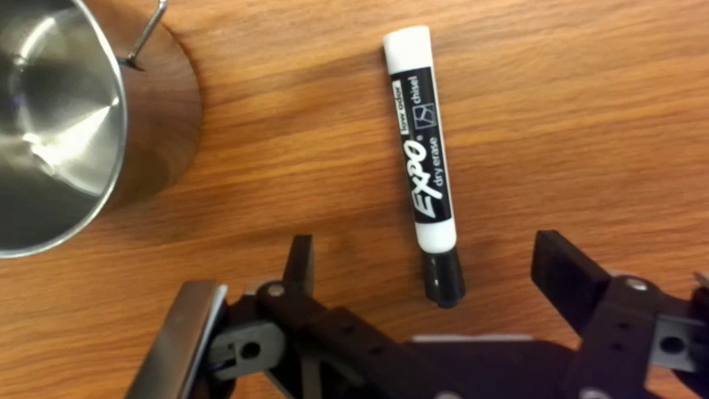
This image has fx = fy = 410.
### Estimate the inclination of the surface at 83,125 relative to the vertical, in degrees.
88°

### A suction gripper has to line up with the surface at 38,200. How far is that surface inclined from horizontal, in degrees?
90°

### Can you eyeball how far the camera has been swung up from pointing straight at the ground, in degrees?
13°

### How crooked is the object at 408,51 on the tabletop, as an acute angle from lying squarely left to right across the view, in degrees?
79°

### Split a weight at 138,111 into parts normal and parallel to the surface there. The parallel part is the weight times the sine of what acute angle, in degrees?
83°

